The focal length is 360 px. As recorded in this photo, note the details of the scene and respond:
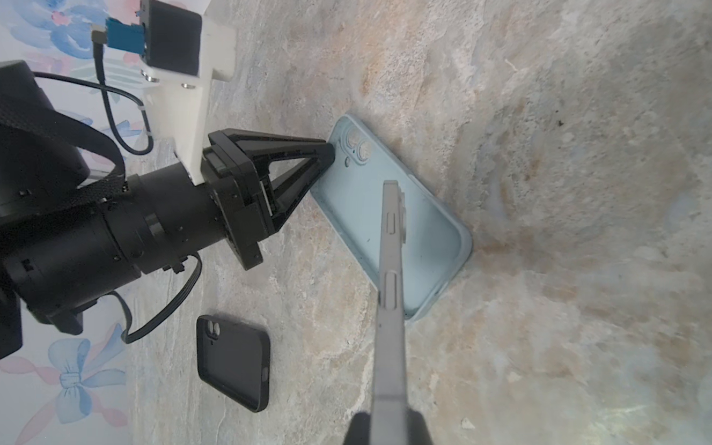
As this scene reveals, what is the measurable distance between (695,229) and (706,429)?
0.076 metres

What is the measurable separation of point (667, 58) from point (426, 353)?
0.193 m

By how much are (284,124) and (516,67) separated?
0.774 feet

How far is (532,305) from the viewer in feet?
0.608

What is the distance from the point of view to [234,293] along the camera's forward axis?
16.81 inches

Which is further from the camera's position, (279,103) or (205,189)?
(279,103)

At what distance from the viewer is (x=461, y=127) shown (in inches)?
8.77

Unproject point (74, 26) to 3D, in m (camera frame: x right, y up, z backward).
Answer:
(-0.397, 0.262, -0.554)

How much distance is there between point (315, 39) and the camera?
340 millimetres

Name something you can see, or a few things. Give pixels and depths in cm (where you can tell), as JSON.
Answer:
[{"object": "dark phone", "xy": [391, 296]}, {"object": "black case", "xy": [233, 361], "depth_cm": 41.6}]

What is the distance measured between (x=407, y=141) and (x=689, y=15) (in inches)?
6.13

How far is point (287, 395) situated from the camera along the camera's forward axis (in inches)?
13.45

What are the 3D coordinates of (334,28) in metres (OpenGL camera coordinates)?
(-0.018, 0.158, -0.319)

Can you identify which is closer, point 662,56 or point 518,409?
point 662,56

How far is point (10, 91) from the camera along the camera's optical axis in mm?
184

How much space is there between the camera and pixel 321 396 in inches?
12.06

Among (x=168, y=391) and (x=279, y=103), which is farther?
(x=168, y=391)

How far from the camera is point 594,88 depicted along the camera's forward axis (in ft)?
0.555
